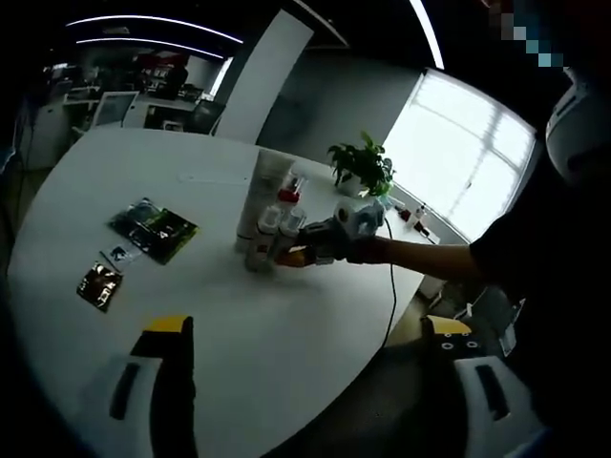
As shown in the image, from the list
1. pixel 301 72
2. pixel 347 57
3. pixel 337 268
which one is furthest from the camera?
pixel 301 72

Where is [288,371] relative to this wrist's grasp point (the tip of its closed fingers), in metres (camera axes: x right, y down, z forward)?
(-0.023, 0.128, 0.082)

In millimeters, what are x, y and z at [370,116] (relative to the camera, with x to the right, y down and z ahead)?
(839, -1537, 2353)

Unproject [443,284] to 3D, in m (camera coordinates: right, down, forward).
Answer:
(1.514, 0.625, 1.850)

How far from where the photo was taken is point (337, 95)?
2.583 metres

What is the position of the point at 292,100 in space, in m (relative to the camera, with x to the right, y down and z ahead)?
(-0.299, -2.299, 3.064)

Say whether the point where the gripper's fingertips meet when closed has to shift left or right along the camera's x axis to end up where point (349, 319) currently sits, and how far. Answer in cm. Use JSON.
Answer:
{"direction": "right", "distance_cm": 7.6}

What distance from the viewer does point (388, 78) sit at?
6.854 ft

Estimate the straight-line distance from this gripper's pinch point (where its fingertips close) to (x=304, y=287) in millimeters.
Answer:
236

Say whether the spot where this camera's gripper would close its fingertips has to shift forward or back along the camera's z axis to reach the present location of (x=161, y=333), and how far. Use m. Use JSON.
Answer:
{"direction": "back", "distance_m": 0.056}

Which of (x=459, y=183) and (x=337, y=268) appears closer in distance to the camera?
(x=337, y=268)

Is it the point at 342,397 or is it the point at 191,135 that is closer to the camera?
the point at 342,397

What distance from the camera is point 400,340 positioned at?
1368 millimetres

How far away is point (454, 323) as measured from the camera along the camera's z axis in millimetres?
80

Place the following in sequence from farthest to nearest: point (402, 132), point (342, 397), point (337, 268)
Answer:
point (402, 132), point (337, 268), point (342, 397)

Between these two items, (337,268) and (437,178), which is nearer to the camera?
(337,268)

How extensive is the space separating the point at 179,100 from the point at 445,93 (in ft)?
12.464

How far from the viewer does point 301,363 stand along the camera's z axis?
22.5 centimetres

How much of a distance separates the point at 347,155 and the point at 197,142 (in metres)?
0.774

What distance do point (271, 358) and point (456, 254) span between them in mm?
380

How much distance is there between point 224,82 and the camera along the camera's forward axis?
2.209m

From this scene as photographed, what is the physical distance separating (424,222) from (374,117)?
168.0cm

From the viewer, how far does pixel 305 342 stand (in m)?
0.257

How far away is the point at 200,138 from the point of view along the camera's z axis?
83.1 centimetres

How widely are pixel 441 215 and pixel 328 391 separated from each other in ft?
7.949

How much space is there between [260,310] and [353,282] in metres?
0.238

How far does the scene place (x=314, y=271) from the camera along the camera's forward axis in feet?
1.339
